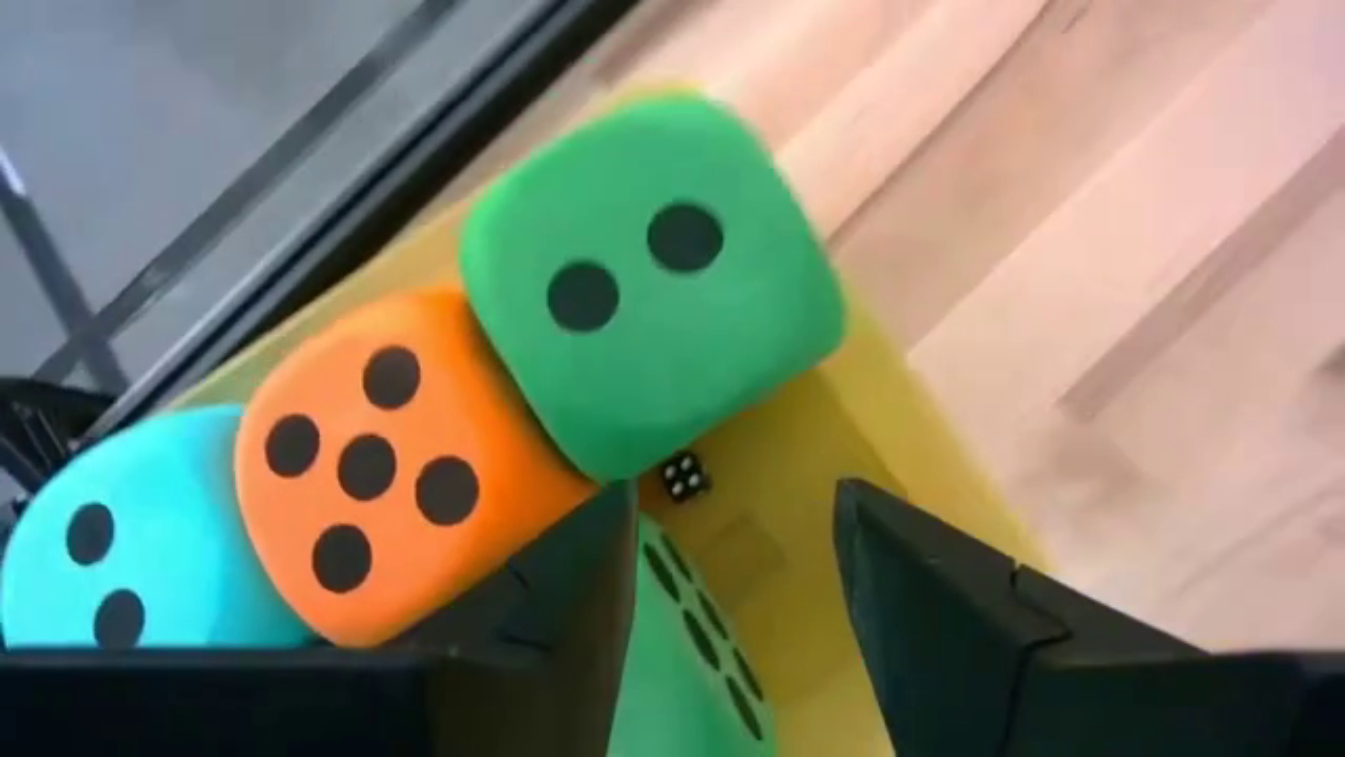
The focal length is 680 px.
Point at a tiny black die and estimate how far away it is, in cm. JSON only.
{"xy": [684, 476], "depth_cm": 23.6}
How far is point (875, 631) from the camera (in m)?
0.090
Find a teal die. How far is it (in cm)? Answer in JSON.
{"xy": [106, 564], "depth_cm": 17.9}
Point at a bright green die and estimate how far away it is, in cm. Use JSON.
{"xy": [639, 287], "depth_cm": 15.7}
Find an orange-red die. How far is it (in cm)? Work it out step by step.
Location: (381, 467)
Opposite edges: (258, 553), (510, 381)
Size in pixels = √((510 - 258)² + (553 - 381)²) = 305 px
Real size ≈ 7.9 cm
Depth = focal length · real size / size in pixels = 680 · 7.9 / 305 = 17.6 cm
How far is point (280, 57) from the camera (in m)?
1.447
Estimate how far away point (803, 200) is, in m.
0.253
